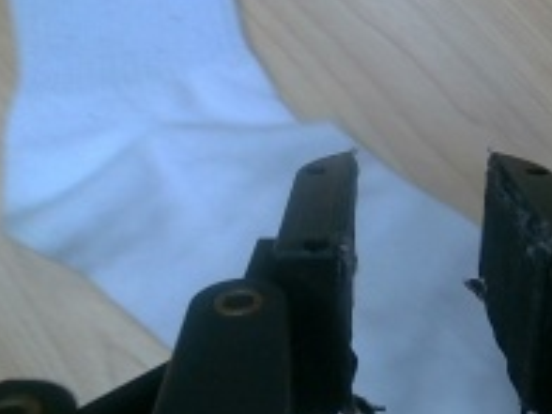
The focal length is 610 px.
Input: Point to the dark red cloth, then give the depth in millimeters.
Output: Not in frame.
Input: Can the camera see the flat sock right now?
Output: Yep.
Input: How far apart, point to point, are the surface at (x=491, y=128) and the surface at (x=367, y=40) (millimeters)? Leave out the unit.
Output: 50
